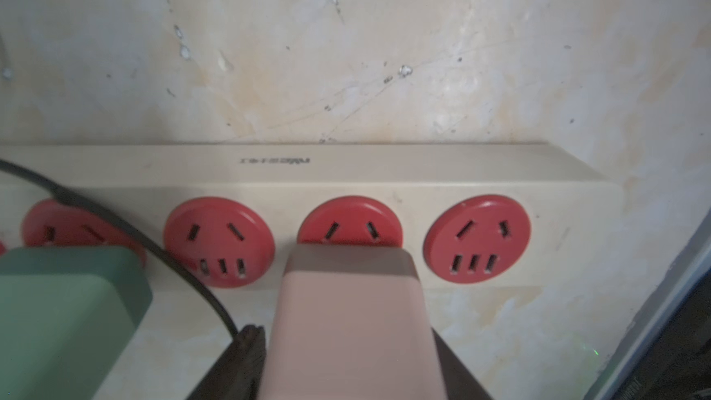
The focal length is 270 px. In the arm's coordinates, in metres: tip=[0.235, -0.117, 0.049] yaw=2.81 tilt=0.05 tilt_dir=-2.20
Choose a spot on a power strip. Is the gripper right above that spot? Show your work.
Power strip: pixel (281, 180)
Spot straight below the gripper: (325, 250)
Offset right in the image ≈ -0.013 m
Offset up in the image ≈ 0.050 m
Image right, in the arm's axes = (cos(yaw), sin(yaw)) = (cos(2.81), sin(2.81)) = (-0.946, 0.326)
Image up, in the arm's axes = (-sin(yaw), cos(yaw)) = (-0.326, -0.946)
Move = offset right × image right + offset up × image up = -0.013 × (-0.946, 0.326) + 0.050 × (-0.326, -0.946) = (-0.004, -0.052) m
New position = tip + move = (0.235, -0.117) + (-0.004, -0.052) = (0.231, -0.169) m
Length of the move = √((-0.004)² + (-0.052)²) = 0.052 m
Lined up (within 0.02 m)? 0.052 ≥ 0.02, so no
